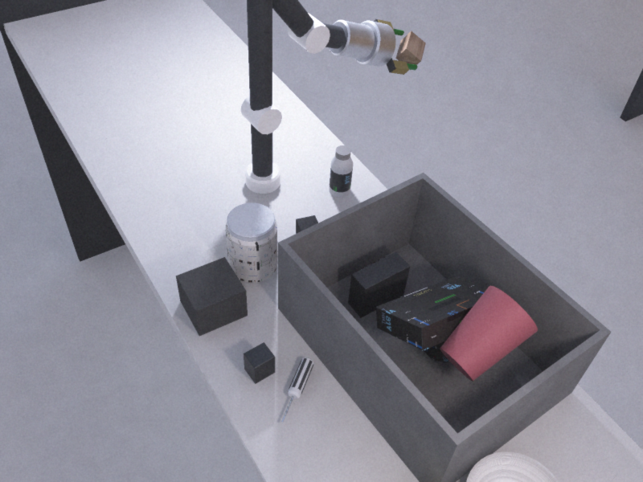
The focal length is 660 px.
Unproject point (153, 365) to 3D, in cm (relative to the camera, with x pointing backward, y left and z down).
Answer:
(-213.4, 54.4, 40.2)

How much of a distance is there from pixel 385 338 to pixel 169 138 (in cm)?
67.2

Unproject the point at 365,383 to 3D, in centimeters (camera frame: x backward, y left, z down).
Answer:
(-96.2, -6.4, 20.8)

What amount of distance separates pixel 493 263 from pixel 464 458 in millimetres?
329

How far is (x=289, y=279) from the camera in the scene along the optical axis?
1.04m

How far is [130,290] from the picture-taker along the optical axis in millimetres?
2333

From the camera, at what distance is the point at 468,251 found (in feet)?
3.65

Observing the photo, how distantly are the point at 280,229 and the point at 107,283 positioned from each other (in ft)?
4.23

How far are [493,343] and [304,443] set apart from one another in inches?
12.43

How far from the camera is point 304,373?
103.5cm

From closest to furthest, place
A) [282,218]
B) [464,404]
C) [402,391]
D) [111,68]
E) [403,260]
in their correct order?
[402,391]
[464,404]
[403,260]
[282,218]
[111,68]

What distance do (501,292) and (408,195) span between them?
0.29 m

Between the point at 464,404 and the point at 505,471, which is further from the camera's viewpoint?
the point at 464,404

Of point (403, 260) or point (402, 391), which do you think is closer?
point (402, 391)

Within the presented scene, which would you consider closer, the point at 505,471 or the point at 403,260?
the point at 505,471

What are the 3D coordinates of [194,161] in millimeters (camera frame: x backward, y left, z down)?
(-1391, 269, -169)

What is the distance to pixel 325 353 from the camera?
1043mm

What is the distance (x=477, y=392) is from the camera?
41.17 inches

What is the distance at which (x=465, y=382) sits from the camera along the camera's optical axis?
1057 millimetres

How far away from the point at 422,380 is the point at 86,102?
99.3 centimetres

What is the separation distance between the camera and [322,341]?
1033mm

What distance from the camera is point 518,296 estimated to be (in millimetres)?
1051

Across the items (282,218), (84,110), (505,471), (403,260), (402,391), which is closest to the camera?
(402,391)
